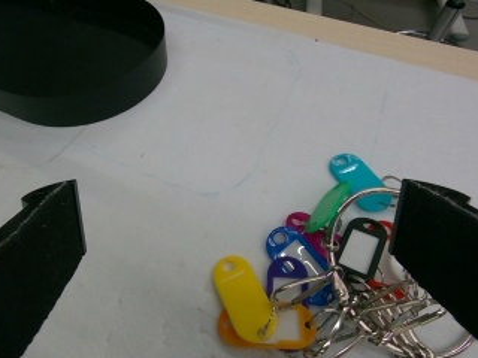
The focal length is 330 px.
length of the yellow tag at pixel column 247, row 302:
0.05 metres
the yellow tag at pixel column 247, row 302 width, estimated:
0.02 metres
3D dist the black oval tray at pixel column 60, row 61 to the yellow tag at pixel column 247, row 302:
0.26 metres
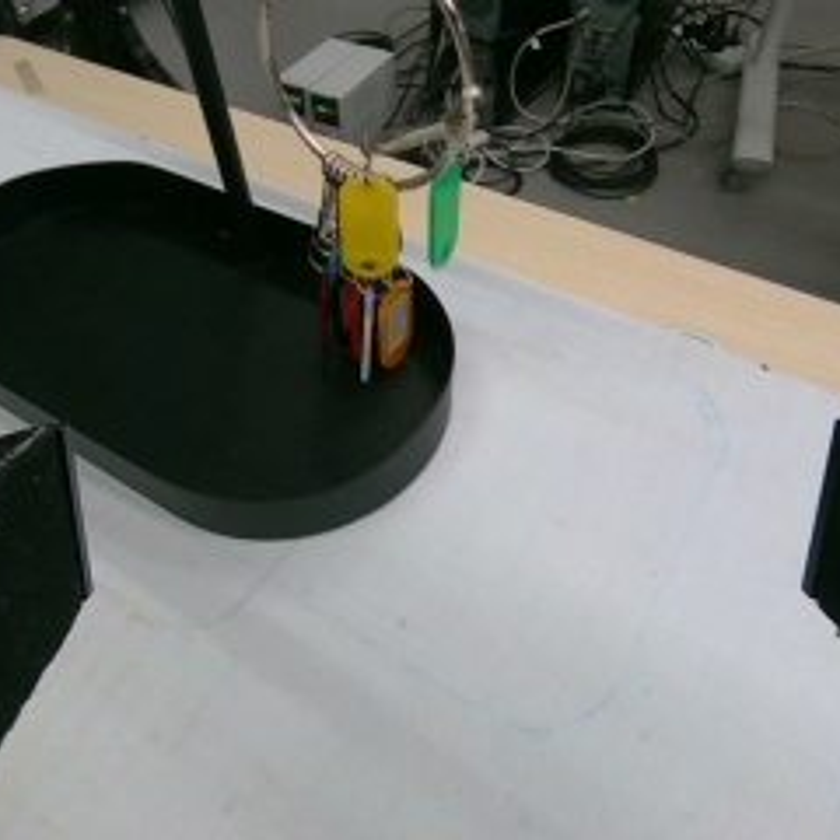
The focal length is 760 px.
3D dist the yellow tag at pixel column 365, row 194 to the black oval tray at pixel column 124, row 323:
0.17 metres
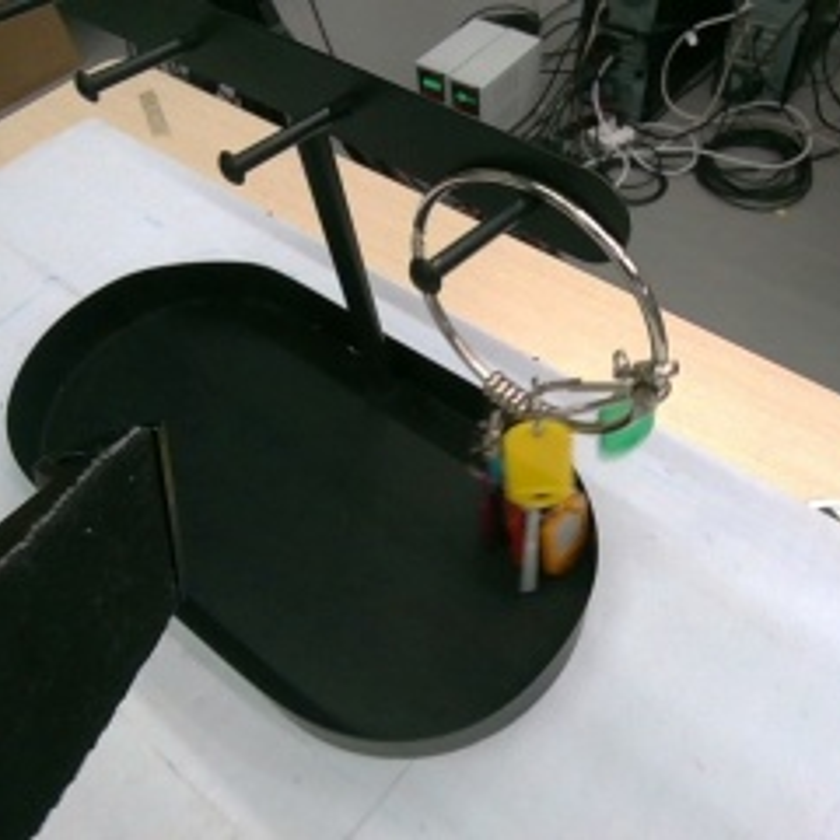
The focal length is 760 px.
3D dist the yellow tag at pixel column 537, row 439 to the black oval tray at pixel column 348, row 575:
0.12 metres
